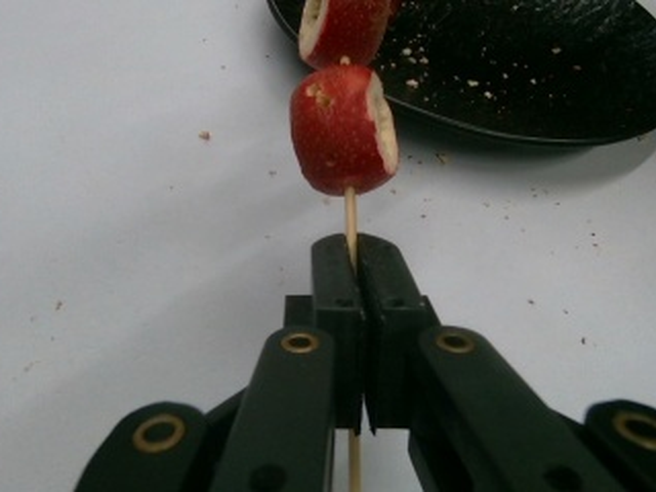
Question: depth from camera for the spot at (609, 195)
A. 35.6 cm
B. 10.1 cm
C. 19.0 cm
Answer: C. 19.0 cm

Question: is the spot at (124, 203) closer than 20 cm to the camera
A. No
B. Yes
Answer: B. Yes

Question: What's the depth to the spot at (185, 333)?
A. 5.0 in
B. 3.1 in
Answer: A. 5.0 in

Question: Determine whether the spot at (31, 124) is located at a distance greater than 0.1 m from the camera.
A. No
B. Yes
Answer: B. Yes

